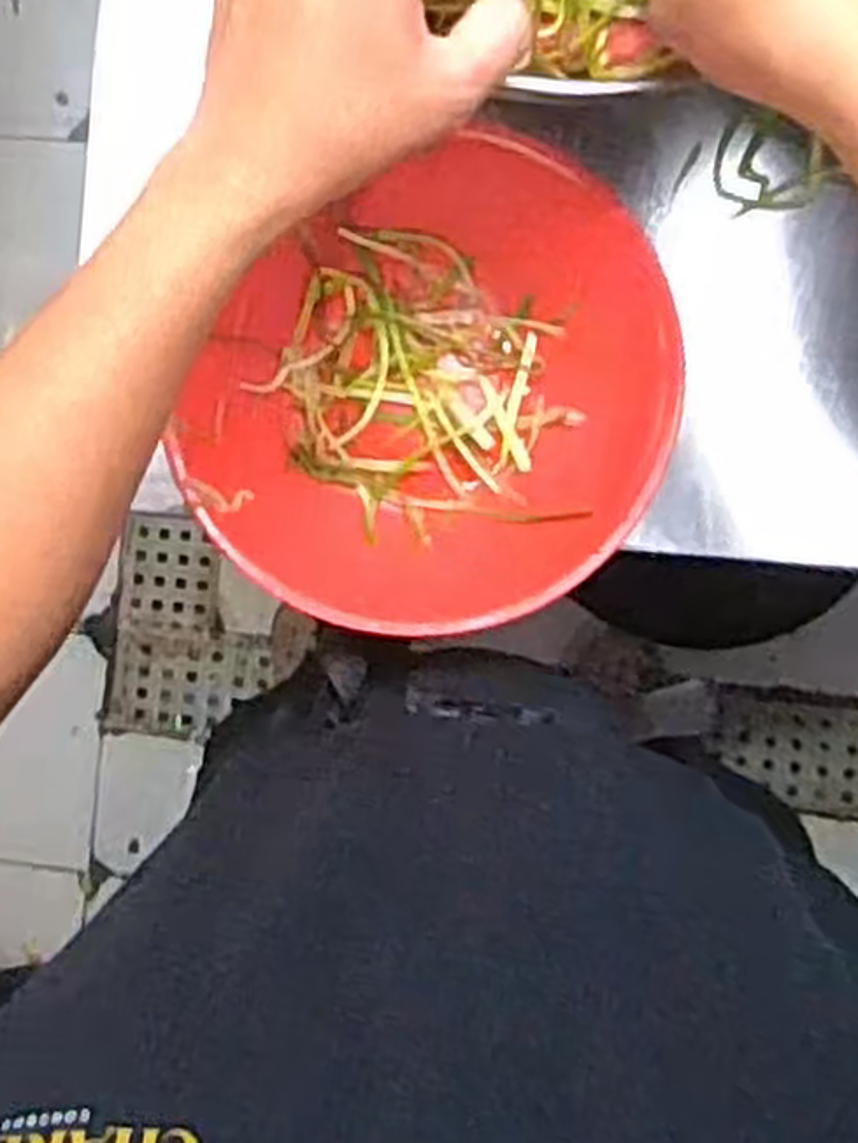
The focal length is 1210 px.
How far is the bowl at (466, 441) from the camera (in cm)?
54.9
